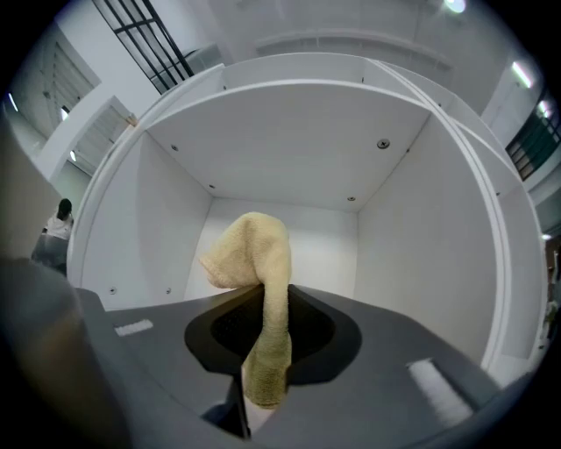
The yellow cloth at (269, 288) appears at a camera distance of 95 mm.
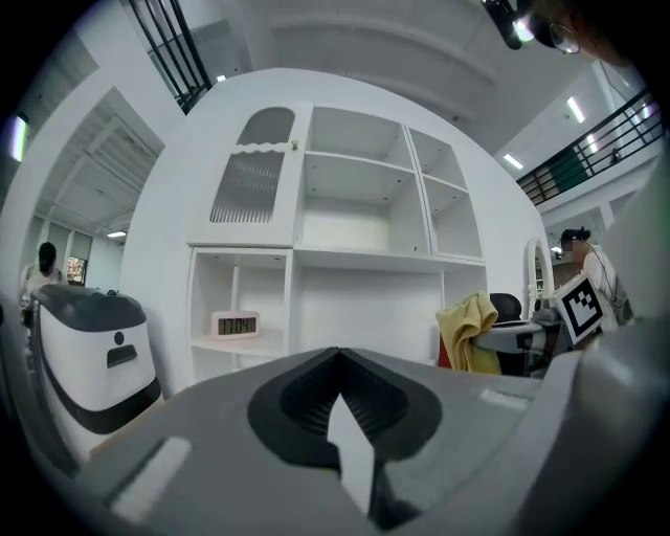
Pixel (416, 215) appears at a camera distance of 491 mm.
